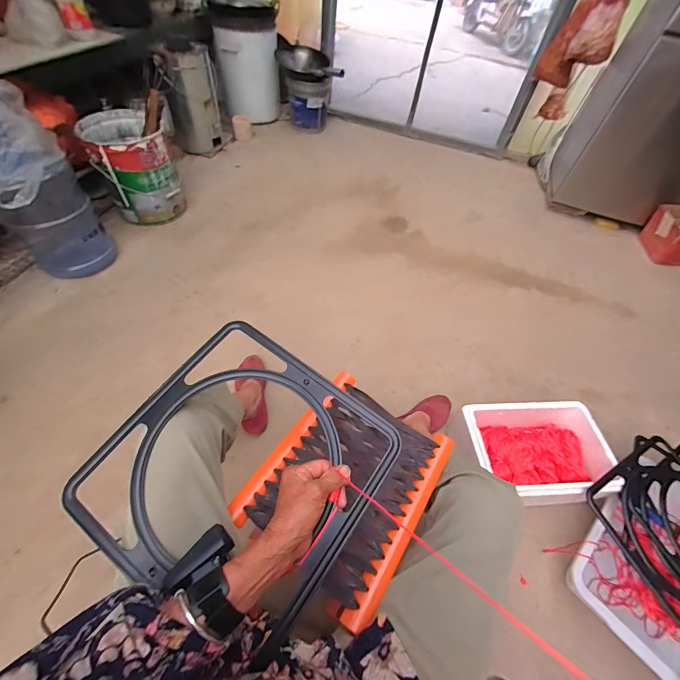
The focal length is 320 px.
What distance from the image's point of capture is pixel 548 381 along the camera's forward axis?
1093mm

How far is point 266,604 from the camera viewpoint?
1.624 feet

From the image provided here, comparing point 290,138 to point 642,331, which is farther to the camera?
point 290,138

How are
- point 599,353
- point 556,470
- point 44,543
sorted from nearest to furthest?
point 44,543 < point 556,470 < point 599,353

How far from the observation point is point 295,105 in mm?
1969

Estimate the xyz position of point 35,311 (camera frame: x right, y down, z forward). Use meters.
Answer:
(-1.029, -0.097, 1.091)

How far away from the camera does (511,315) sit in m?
1.280

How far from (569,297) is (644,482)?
0.778 m

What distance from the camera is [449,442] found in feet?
1.941

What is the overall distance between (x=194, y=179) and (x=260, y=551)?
6.409ft

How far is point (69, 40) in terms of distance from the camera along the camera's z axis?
1.188m

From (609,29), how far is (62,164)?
2390mm

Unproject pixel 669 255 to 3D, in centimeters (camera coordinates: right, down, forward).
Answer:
(155.2, -40.0, 152.3)

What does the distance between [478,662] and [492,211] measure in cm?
178.2

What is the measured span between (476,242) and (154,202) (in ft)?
4.668

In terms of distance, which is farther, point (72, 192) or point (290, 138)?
point (290, 138)

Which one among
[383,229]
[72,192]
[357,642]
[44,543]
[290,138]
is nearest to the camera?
[357,642]

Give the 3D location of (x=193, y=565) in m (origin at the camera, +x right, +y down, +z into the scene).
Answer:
(-0.159, 0.244, 0.350)

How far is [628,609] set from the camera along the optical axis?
0.718 meters

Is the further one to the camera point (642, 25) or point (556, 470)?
point (642, 25)

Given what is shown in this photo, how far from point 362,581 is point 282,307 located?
34.84 inches

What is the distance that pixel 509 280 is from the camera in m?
1.403

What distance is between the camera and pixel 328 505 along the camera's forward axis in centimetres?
40.7
